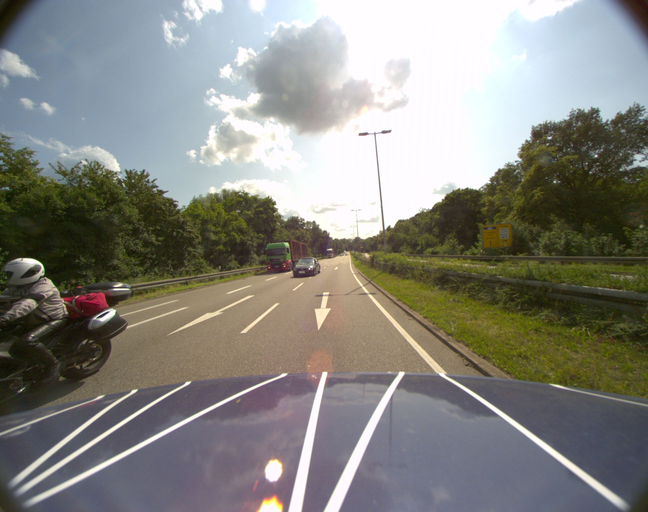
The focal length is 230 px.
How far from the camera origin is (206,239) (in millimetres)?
28027

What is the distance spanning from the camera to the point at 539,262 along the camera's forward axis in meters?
16.4

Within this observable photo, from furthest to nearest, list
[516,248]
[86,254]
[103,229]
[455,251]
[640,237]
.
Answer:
[455,251]
[516,248]
[640,237]
[103,229]
[86,254]

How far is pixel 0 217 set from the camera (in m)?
9.22

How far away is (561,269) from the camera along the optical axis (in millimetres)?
13940

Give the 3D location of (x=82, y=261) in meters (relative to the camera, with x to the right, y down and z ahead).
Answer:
(-12.03, 0.13, 11.27)

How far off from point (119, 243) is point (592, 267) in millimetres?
27499

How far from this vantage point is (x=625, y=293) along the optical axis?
10.00ft

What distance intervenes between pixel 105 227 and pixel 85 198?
1844mm

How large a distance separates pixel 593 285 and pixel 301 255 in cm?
3180

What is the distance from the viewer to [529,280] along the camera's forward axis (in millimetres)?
4534

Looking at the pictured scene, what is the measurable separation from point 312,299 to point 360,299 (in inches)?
72.7

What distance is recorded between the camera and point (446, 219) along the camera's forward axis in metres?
58.8

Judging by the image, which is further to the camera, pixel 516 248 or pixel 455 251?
pixel 455 251

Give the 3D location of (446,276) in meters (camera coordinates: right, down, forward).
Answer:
(4.09, 0.60, 7.65)

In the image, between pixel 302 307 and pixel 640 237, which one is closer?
pixel 302 307

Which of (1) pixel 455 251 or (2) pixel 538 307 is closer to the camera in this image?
(2) pixel 538 307

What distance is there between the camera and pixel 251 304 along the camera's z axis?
8478 millimetres

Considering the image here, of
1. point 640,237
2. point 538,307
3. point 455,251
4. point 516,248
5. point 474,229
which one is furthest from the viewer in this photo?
point 474,229

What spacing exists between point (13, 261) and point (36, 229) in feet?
5.16

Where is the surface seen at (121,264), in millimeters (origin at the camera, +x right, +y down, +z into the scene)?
(-12436, 338, 13893)

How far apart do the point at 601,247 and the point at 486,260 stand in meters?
7.50

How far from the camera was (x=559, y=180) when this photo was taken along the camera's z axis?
1098 inches
